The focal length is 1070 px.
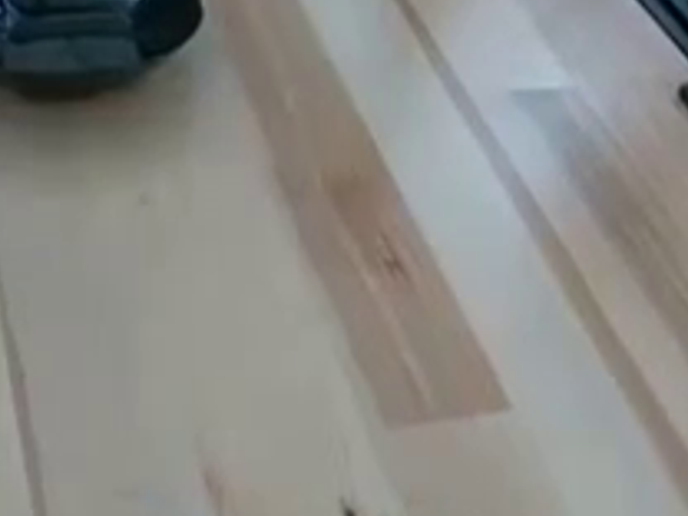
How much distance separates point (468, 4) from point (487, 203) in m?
0.122

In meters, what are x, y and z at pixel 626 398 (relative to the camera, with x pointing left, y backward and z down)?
(-0.079, -0.313, 0.040)

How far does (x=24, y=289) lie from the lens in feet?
0.992

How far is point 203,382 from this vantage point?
0.950 ft

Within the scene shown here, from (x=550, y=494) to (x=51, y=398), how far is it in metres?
0.134

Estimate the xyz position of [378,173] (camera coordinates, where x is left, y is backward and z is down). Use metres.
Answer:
(-0.010, -0.369, -0.027)

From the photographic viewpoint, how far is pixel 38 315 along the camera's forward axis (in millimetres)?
297

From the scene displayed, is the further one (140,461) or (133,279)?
(133,279)

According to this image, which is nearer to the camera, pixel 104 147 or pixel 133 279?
pixel 133 279

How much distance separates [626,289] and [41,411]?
184mm

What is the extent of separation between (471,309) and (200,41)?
154mm

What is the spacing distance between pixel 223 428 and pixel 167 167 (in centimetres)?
10.7

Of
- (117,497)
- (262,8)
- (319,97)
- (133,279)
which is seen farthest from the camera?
(262,8)

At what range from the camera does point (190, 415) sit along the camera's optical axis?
0.281 meters

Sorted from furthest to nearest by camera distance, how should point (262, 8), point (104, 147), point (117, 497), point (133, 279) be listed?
1. point (262, 8)
2. point (104, 147)
3. point (133, 279)
4. point (117, 497)

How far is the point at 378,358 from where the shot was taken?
30.7 centimetres

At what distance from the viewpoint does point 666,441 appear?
0.304 m

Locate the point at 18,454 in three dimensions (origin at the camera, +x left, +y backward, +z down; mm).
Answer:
(83, -262, 50)

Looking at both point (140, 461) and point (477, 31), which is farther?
point (477, 31)

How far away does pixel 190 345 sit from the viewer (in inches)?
11.76

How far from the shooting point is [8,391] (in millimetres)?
275

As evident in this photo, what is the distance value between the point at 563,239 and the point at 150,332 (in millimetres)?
140

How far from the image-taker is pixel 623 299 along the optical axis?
0.343m
